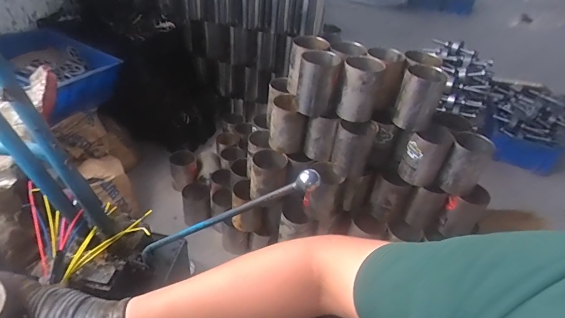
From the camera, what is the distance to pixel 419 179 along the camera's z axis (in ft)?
2.879

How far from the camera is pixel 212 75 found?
158.0cm

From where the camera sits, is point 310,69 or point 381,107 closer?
point 310,69

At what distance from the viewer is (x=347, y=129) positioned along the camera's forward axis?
2.707 ft

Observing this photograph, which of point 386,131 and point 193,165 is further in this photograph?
point 193,165

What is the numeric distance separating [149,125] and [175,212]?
1.328 ft

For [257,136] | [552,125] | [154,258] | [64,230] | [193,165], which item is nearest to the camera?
[64,230]

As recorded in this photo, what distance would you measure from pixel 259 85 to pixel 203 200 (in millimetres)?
630

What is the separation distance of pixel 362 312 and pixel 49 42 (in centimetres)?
135.6

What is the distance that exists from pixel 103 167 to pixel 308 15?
91.9 centimetres

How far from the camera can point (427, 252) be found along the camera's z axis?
324mm

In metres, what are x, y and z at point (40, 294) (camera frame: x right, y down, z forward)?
(-0.277, 0.155, 0.406)

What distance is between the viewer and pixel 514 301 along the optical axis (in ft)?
0.715

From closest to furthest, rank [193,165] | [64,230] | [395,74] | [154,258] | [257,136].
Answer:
1. [64,230]
2. [154,258]
3. [395,74]
4. [257,136]
5. [193,165]

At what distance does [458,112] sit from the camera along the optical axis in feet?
5.174

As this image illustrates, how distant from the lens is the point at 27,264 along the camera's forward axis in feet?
2.162

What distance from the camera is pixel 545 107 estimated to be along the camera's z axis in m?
1.539

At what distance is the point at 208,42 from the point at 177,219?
0.758 m

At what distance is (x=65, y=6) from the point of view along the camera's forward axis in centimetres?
135.3

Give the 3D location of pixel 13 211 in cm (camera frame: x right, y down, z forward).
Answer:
(-50.9, 9.9, 67.2)

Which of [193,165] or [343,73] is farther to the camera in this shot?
[193,165]

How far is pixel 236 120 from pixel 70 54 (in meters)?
0.638

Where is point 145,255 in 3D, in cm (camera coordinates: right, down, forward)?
(-26.2, 18.5, 68.2)
